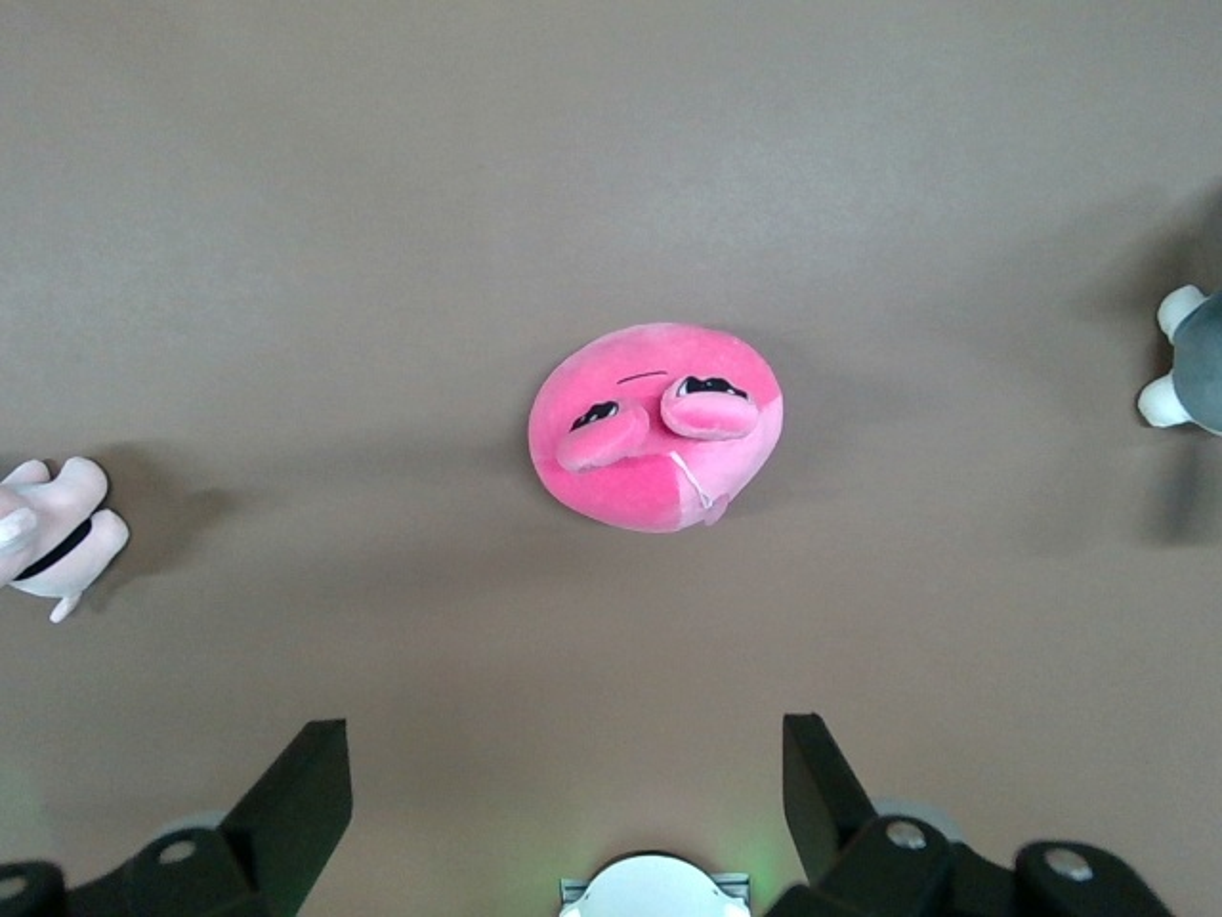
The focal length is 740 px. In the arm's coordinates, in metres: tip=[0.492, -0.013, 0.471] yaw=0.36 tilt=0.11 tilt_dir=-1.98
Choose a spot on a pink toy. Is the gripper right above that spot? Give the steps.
Pink toy: pixel (655, 421)
Spot straight below the gripper: (632, 456)
Error right in the image ≈ 0.015 m
Error up in the image ≈ 0.023 m
Image right, in the arm's axes = (cos(yaw), sin(yaw)) = (cos(0.36), sin(0.36)) = (0.936, 0.352)
Image up, in the arm's axes = (-sin(yaw), cos(yaw)) = (-0.352, 0.936)
Move = error right · image right + error up · image up = 0.015 · (0.936, 0.352) + 0.023 · (-0.352, 0.936) = (0.006, 0.027) m
New position = tip + move = (0.492, -0.013) + (0.006, 0.027) = (0.498, 0.014) m
Distance to move = √(0.006² + 0.027²) = 0.028 m
Lined up (within 0.02 m)? 0.028 ≥ 0.02, so no
